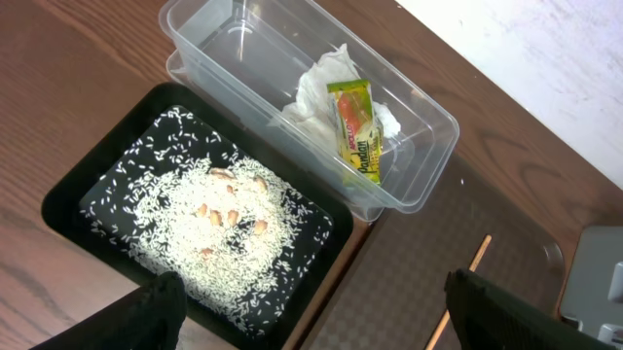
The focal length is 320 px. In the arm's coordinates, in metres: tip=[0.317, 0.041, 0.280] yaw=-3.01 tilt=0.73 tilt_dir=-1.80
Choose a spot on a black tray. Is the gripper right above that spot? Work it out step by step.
Black tray: at (68, 199)
Where the gripper would land: (236, 256)
Gap right in the image: about -0.173 m
Gap up in the image: about 0.056 m
Image right, in the arm's axes = (cos(yaw), sin(yaw)) = (cos(-3.01), sin(-3.01)) = (-0.991, -0.131)
Image up, in the arm's axes = (-sin(yaw), cos(yaw)) = (0.131, -0.991)
Move = gap right * image right + gap up * image up = -0.173 * (-0.991, -0.131) + 0.056 * (0.131, -0.991) = (0.179, -0.033) m
Target = tip + move = (0.317, 0.041) + (0.179, -0.033) = (0.496, 0.008) m
Distance to move = sqrt(0.179^2 + (-0.033)^2) = 0.182 m
Lined up (within 0.02 m)? 0.182 >= 0.02, so no
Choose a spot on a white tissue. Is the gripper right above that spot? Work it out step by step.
White tissue: at (308, 113)
Where the gripper would land: (236, 256)
Gap right in the image: about 0.076 m
Gap up in the image: about 0.179 m
Image right, in the arm's axes = (cos(yaw), sin(yaw)) = (cos(-3.01), sin(-3.01)) = (-0.991, -0.131)
Image up, in the arm's axes = (-sin(yaw), cos(yaw)) = (0.131, -0.991)
Move = gap right * image right + gap up * image up = 0.076 * (-0.991, -0.131) + 0.179 * (0.131, -0.991) = (-0.052, -0.187) m
Target = tip + move = (0.317, 0.041) + (-0.052, -0.187) = (0.265, -0.146) m
Distance to move = sqrt((-0.052)^2 + (-0.187)^2) = 0.194 m
Lined up (within 0.02 m)? 0.194 >= 0.02, so no
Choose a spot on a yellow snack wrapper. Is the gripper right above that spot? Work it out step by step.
Yellow snack wrapper: at (360, 129)
Where the gripper would land: (236, 256)
Gap right in the image: about 0.139 m
Gap up in the image: about 0.156 m
Image right, in the arm's axes = (cos(yaw), sin(yaw)) = (cos(-3.01), sin(-3.01)) = (-0.991, -0.131)
Image up, in the arm's axes = (-sin(yaw), cos(yaw)) = (0.131, -0.991)
Move = gap right * image right + gap up * image up = 0.139 * (-0.991, -0.131) + 0.156 * (0.131, -0.991) = (-0.117, -0.173) m
Target = tip + move = (0.317, 0.041) + (-0.117, -0.173) = (0.200, -0.132) m
Distance to move = sqrt((-0.117)^2 + (-0.173)^2) = 0.209 m
Lined up (within 0.02 m)? 0.209 >= 0.02, so no
